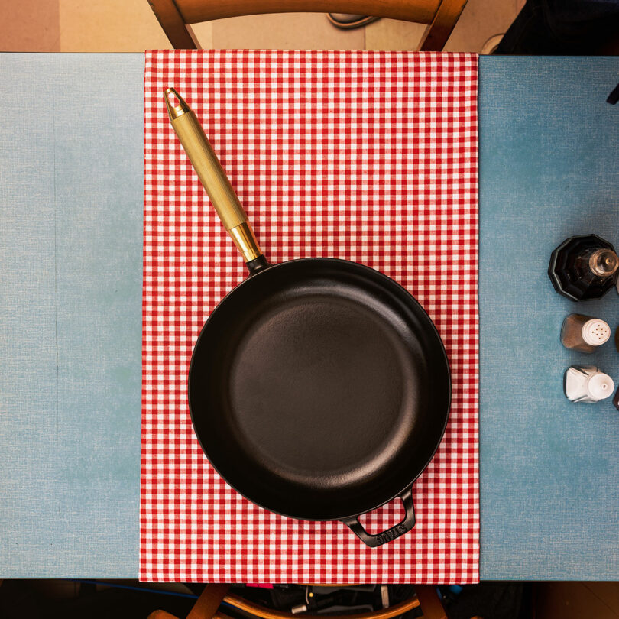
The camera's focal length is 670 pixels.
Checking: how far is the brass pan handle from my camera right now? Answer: ~69.2 centimeters.
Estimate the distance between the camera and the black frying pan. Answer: ~73.3 centimeters.
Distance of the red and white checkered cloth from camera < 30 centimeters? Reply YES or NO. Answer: NO.
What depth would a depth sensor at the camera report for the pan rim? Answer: ~71.1 centimeters.
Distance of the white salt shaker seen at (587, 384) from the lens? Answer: ~72.6 centimeters.
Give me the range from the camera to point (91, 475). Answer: ~76.9 centimeters.
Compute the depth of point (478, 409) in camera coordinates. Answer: ~76.3 centimeters.
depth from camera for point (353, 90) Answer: ~76.3 centimeters.
